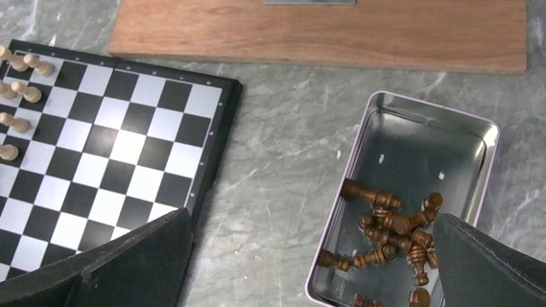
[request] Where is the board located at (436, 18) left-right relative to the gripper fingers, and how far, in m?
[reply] right by 0.116 meters
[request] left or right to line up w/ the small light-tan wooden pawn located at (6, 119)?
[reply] left
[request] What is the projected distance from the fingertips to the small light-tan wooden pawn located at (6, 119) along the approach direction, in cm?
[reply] 22.4 centimeters
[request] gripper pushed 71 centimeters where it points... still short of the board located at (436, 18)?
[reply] no
